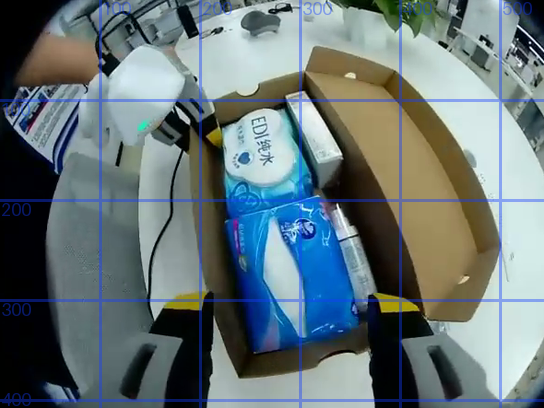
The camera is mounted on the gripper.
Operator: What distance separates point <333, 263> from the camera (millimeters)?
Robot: About 156 mm.
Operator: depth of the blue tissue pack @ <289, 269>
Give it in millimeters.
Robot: About 155 mm.
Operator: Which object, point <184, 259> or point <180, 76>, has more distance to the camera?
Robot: Point <184, 259>.
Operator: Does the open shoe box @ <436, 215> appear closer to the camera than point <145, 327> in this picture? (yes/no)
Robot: Yes.
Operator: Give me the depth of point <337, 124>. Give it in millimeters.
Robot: About 171 mm.
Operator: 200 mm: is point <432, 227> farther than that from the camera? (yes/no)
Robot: No.
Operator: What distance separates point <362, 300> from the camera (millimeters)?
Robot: About 154 mm.
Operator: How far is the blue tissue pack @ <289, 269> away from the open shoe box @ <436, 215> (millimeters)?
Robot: About 152 mm.
